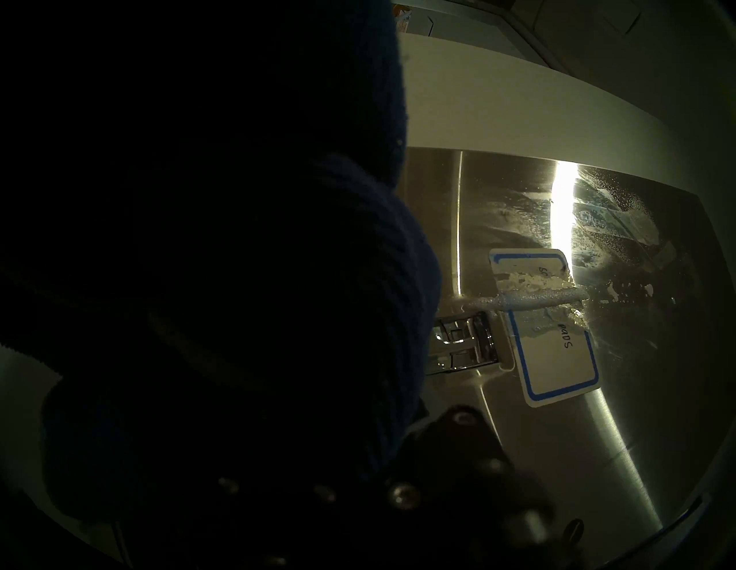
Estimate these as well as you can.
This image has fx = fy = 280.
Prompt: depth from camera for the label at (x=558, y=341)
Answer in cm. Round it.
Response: Estimated at 14 centimeters.

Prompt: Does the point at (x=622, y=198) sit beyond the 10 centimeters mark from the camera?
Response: yes

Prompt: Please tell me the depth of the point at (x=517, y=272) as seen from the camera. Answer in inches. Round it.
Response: Roughly 6 inches.

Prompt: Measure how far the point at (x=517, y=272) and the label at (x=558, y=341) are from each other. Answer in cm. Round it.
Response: 4 centimeters

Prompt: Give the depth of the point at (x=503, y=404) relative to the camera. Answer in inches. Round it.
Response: I'd estimate 5 inches.

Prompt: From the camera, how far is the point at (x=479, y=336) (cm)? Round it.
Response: Roughly 13 centimeters.

